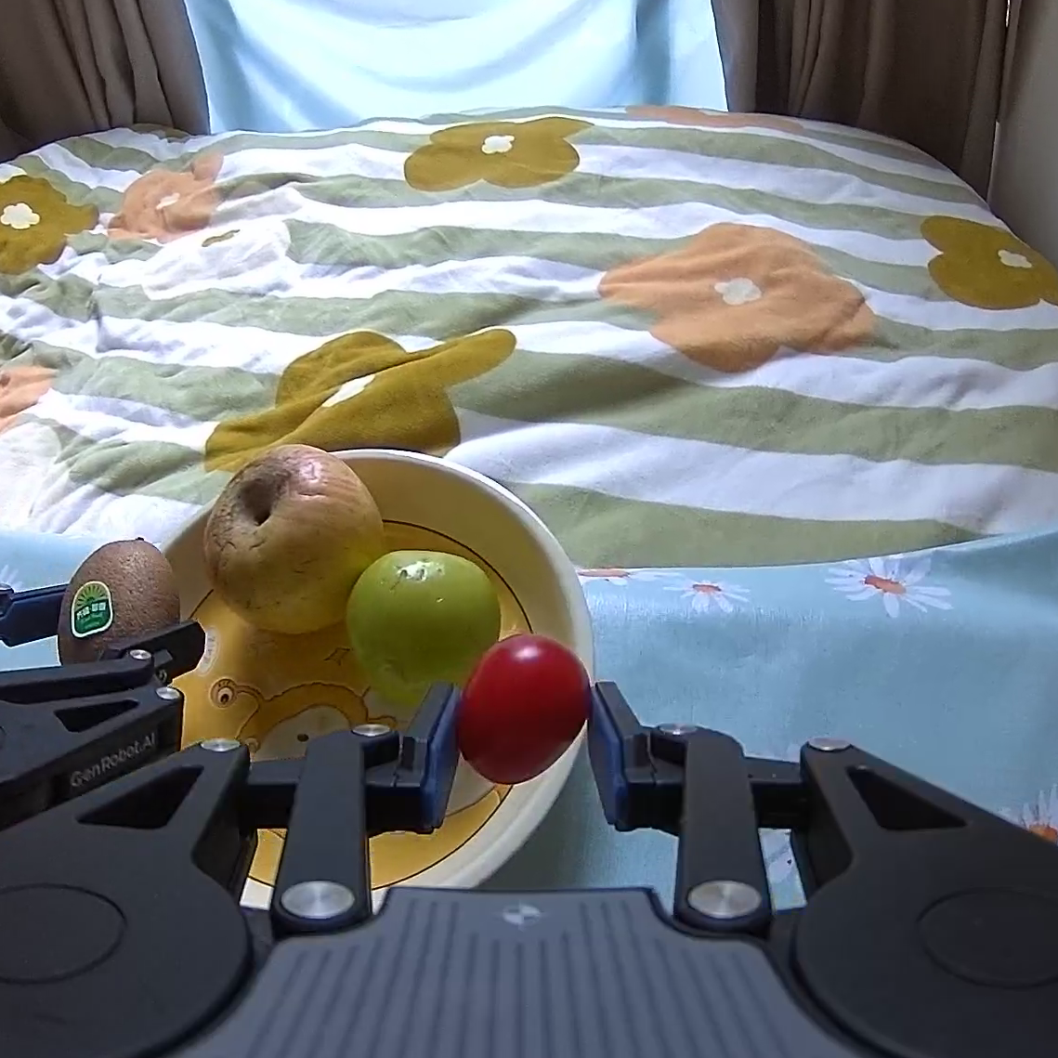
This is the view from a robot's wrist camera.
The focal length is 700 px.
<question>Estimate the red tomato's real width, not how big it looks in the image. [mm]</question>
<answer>24 millimetres.</answer>
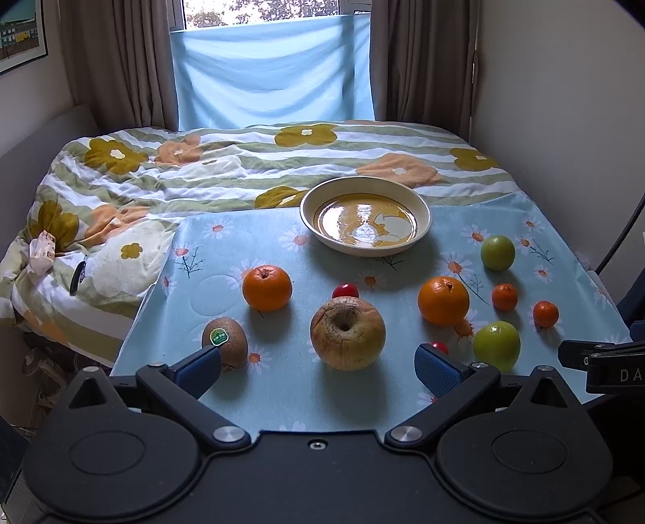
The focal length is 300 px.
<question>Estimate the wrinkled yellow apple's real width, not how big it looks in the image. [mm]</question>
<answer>69 millimetres.</answer>
